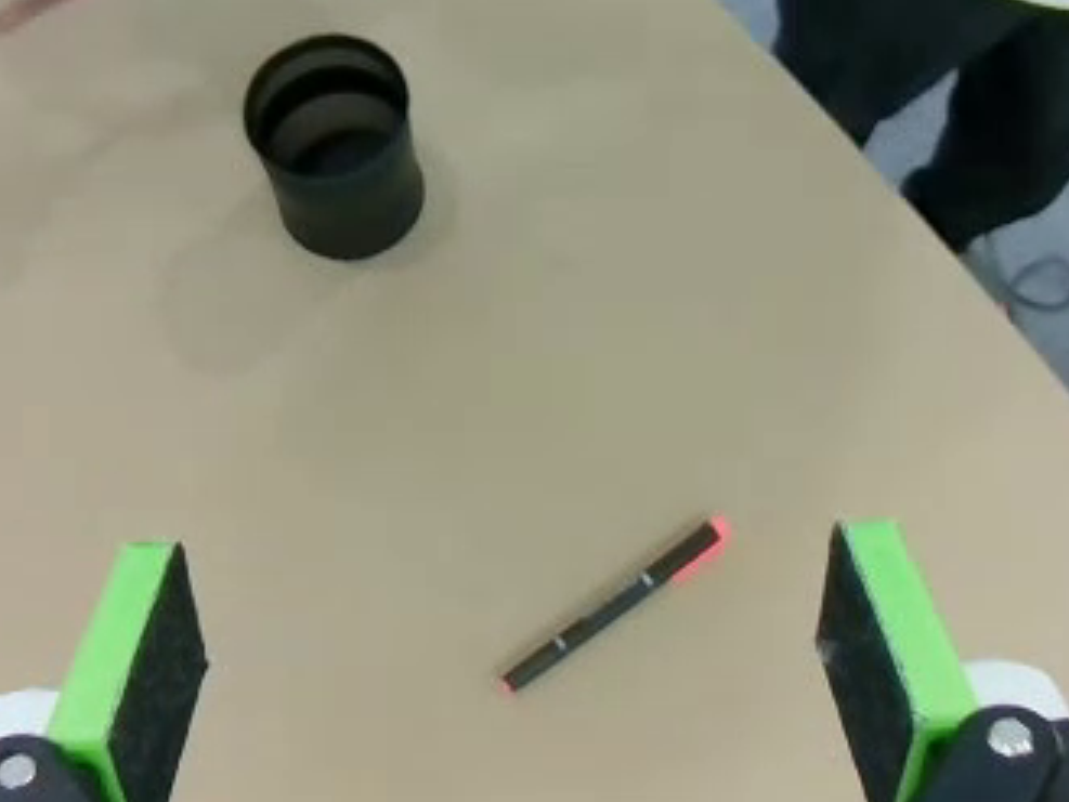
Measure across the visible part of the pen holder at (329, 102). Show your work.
True size ≈ 11.8 cm
Opposite edges: (305, 44), (375, 253)
Apparent size = √((375 - 305)² + (253 - 44)²) = 220 px
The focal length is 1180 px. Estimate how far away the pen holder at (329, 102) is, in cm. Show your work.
Depth = focal length · true size / apparent size = 1180 · 11.8 / 220 = 63.3 cm
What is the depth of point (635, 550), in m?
0.570
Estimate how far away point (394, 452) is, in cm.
59.4
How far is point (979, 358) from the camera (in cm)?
60.3
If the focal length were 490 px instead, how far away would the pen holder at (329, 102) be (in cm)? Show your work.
Depth = focal length · true size / apparent size = 490 · 11.8 / 220 = 26.3 cm
